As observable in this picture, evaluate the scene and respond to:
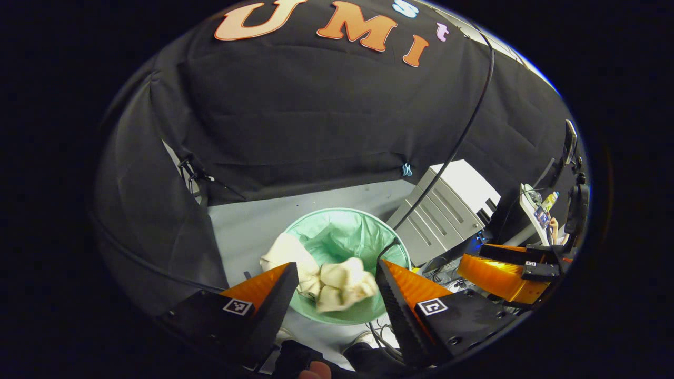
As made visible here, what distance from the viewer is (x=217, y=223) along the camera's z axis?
0.767m

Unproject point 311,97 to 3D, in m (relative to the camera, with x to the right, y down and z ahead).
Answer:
(-0.101, -0.428, 0.571)

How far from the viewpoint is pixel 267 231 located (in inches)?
33.02

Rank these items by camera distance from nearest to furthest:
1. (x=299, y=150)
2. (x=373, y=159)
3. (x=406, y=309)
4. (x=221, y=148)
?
(x=406, y=309), (x=221, y=148), (x=299, y=150), (x=373, y=159)

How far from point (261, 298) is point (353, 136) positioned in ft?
2.716

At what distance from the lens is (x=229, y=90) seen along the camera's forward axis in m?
0.413

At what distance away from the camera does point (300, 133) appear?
0.693 meters

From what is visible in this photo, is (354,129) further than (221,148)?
Yes

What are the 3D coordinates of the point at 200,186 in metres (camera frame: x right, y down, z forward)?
(-0.738, -0.033, 0.686)

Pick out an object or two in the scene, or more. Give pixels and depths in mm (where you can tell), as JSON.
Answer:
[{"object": "clothes", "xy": [337, 284]}, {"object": "laundry hamper", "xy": [368, 231]}, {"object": "grey floor", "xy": [253, 226], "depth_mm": 834}]

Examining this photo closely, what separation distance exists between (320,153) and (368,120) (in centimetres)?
30.3

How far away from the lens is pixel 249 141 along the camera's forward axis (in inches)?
24.81

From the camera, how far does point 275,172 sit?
2.715 feet

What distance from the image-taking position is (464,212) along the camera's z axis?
1.823 feet

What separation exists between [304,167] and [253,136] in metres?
0.332

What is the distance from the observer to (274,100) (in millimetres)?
526

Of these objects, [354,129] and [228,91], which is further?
[354,129]

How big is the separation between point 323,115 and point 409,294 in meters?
0.735
